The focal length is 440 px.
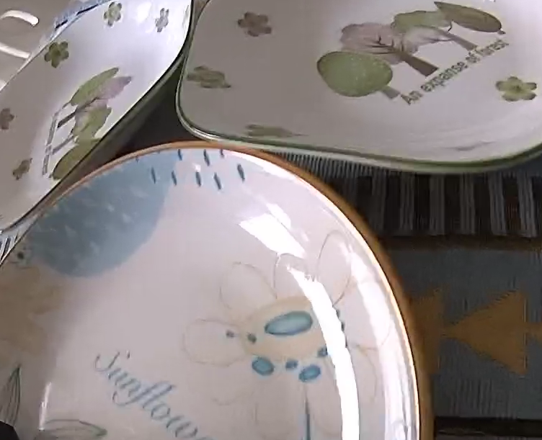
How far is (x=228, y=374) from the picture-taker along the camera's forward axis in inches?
5.29

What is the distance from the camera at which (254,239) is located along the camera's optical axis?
0.490 feet

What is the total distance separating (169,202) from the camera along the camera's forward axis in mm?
169

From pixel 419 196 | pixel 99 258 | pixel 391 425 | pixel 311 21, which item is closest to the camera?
pixel 391 425

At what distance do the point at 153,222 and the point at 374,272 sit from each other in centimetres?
9.7

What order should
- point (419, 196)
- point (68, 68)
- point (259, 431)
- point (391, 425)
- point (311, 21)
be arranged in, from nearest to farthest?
point (391, 425)
point (259, 431)
point (419, 196)
point (311, 21)
point (68, 68)

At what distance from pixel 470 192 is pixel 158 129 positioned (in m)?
0.15

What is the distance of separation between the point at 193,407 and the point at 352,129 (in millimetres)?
115

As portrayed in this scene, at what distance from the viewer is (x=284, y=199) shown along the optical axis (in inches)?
5.44

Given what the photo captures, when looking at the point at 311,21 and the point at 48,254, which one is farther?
the point at 311,21

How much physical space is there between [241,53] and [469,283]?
5.63 inches

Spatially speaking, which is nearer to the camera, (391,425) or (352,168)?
(391,425)

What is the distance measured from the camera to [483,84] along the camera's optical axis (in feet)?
0.53

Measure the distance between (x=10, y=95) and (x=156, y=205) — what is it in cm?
21.4

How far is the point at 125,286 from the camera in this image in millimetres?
169

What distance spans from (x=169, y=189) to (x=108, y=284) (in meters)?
0.05

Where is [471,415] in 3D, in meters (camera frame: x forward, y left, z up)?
(0.108, -0.057, -0.054)

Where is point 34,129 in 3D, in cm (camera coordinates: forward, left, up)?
(28.0, 16.5, 7.5)

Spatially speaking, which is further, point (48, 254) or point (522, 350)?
point (48, 254)

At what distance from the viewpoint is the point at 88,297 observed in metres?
0.17

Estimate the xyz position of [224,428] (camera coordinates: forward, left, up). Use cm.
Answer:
(12.6, 1.6, -6.3)

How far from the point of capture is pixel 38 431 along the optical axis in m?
0.15

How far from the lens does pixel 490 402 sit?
0.355 ft
